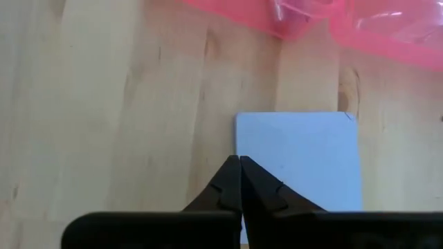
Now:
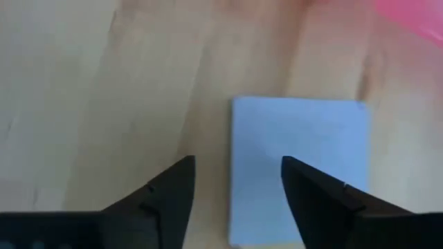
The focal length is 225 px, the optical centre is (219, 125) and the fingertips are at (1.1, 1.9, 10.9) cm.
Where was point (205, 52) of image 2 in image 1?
[203, 87]
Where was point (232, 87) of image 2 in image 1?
[229, 109]
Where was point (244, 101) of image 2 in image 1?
[245, 116]
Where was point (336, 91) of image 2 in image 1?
[320, 105]
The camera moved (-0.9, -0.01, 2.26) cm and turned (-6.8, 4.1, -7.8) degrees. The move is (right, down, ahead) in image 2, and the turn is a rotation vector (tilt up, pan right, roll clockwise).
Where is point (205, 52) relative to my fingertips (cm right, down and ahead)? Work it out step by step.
In image 1: (203, 87)
Lens distortion: small
Corrected for the turn = (203, 87) rotated by (6.8, -4.1, 7.8) degrees = (193, 56)
Disparity in x = 193 − 205 = -12 px
Pixels from centre = 193 − 219 = -26 px
Depth = (focal length × move right − pixels from centre × move ahead) ÷ disparity = (225 × (-0.9) − (-26) × 2.26) ÷ (-12) = (-202.5 − (-58.76)) ÷ (-12) = -143.74 ÷ (-12) = 12.0 cm
Right of the camera = (x − centre x) × depth ÷ focal length = (205 − 219) × 12.0 ÷ 225 = -0.7 cm
Down from the camera = (y − centre y) × depth ÷ focal length = (52 − 125) × 12.0 ÷ 225 = -3.9 cm
From the fingertips = (right, down, depth) − fingertips = (-0.7, -3.9, 12.0) − (1.1, 1.9, 10.9) = (-1.8, -5.8, 1.1) cm
Is that point where the fingertips would close? no
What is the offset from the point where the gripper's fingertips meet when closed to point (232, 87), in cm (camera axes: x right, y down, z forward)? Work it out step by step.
In image 1: (229, 109)
Lens distortion: too large to triangulate
Estimated depth ≈ 11.6 cm
Right of the camera = (x − centre x) × depth ÷ focal length = (232 − 219) × 11.6 ÷ 225 = 0.7 cm
Down from the camera = (y − centre y) × depth ÷ focal length = (87 − 125) × 11.6 ÷ 225 = -2.0 cm
From the fingertips = (right, down, depth) − fingertips = (0.7, -2.0, 11.6) − (1.1, 1.9, 10.9) = (-0.4, -3.9, 0.7) cm
Is that point where the fingertips would close? no
